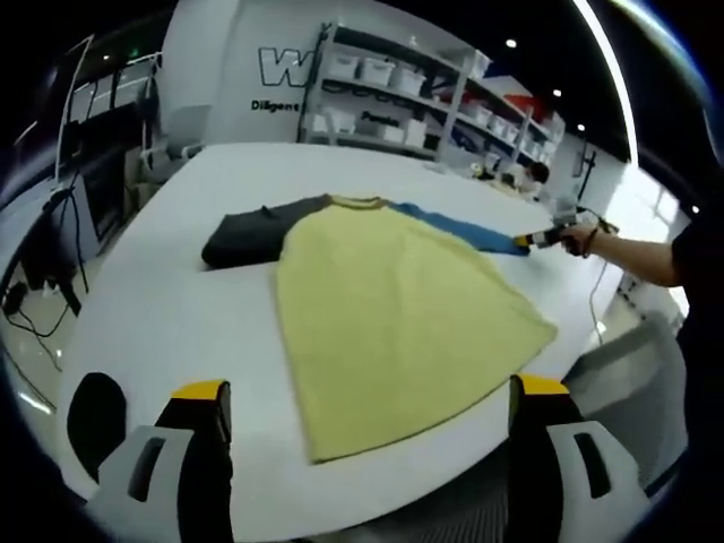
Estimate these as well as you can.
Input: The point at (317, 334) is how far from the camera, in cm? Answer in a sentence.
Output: The distance between the lens and the point at (317, 334) is 21.3 cm.
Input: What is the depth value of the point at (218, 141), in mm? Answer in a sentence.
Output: In this image, the depth of the point at (218, 141) is roughly 1927 mm.
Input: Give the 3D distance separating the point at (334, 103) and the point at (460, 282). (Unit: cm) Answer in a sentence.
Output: Measured in 3D, the distance from the point at (334, 103) to the point at (460, 282) is 272.6 cm.
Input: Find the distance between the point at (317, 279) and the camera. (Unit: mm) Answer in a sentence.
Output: The depth of the point at (317, 279) is 270 mm.
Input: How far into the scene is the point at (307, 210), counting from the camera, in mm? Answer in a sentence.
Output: The point at (307, 210) is at a depth of 403 mm.
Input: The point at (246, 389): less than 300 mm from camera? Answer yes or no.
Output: yes
